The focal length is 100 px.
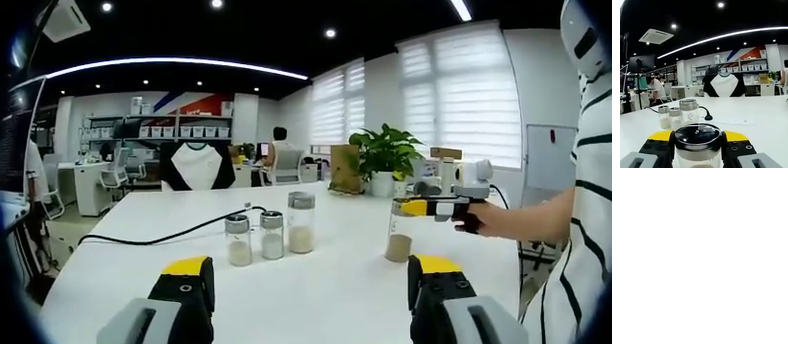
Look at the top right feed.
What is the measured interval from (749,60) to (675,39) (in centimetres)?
360.2

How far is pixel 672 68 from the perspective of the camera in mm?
5648

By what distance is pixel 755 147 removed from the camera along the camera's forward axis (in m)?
0.203

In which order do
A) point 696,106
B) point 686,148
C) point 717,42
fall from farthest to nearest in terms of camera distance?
point 717,42
point 696,106
point 686,148

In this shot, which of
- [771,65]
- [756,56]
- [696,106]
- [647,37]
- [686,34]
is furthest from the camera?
[756,56]

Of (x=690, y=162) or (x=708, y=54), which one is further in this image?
(x=708, y=54)

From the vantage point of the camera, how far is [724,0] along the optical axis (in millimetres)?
1883

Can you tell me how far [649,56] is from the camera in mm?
1904

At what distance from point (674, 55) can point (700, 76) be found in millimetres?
1939

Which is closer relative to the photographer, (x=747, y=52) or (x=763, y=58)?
(x=763, y=58)

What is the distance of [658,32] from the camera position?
8.243 feet

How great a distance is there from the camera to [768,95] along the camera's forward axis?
7.268 ft

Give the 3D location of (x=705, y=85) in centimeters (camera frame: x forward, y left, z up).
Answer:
(117.8, -1.1, -1.1)

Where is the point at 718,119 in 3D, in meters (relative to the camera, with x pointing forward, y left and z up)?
(0.448, -0.070, -0.162)

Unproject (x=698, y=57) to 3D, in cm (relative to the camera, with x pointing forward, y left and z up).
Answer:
(575.6, 32.5, 153.7)

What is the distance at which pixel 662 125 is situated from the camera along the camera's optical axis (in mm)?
362

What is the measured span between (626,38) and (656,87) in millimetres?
1728

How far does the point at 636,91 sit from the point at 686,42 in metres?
3.225

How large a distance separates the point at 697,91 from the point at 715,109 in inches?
122.57

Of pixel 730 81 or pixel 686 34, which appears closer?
pixel 730 81

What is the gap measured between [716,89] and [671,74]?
4.968 metres

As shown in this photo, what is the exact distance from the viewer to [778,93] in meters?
2.150

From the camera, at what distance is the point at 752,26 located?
10.498 ft
